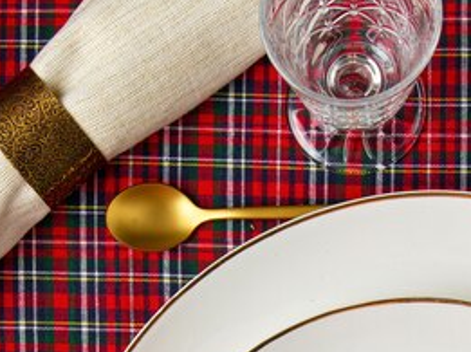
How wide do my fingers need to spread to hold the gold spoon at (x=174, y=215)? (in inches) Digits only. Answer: 1.1
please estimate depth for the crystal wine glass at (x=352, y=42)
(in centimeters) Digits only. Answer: 79.6
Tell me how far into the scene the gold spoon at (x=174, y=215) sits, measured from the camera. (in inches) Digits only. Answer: 31.5
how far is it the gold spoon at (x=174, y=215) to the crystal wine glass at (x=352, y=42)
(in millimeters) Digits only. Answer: 111
